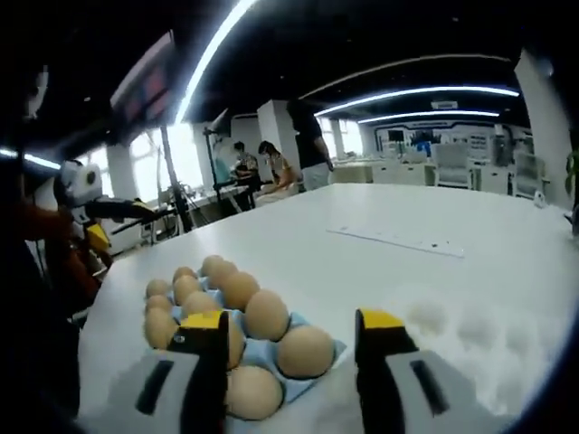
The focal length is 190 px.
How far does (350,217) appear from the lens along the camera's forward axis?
47.1 centimetres

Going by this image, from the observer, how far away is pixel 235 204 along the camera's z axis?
2206 mm

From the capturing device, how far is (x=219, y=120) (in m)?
1.594

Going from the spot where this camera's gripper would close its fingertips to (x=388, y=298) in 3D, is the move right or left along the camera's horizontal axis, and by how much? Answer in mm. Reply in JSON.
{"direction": "right", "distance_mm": 98}

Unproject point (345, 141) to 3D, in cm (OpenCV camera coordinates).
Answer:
(179.2, -276.7, 579.8)

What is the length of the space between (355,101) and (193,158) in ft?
14.582

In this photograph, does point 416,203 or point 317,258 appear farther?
point 416,203

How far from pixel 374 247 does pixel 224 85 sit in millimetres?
3928

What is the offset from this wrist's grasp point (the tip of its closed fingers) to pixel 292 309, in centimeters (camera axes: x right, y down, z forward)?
(-1.0, 4.4, 7.5)

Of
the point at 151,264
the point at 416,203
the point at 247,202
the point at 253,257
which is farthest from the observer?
the point at 247,202

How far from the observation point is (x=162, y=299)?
16.4 centimetres

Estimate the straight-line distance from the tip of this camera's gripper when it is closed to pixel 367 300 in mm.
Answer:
103

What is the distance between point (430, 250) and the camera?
24.8 cm

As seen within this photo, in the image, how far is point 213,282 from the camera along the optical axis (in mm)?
205

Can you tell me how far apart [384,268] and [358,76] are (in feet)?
14.153

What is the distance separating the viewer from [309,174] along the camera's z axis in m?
1.763

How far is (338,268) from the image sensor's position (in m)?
0.266

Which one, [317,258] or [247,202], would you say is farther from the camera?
[247,202]

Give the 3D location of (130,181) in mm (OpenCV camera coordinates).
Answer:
(-3627, -955, 3050)

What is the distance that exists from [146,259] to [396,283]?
60.9 centimetres

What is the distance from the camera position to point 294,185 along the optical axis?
2327mm

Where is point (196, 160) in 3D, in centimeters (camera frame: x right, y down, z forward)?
(-232.7, -154.7, 405.3)

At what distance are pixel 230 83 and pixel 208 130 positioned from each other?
2.100 meters

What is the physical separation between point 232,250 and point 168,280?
15.7 cm

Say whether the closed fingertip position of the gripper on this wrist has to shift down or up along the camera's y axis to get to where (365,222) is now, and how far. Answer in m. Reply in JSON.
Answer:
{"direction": "up", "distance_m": 0.057}

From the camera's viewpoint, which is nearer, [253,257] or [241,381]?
[241,381]

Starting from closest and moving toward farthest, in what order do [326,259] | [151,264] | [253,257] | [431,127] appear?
[326,259], [253,257], [151,264], [431,127]
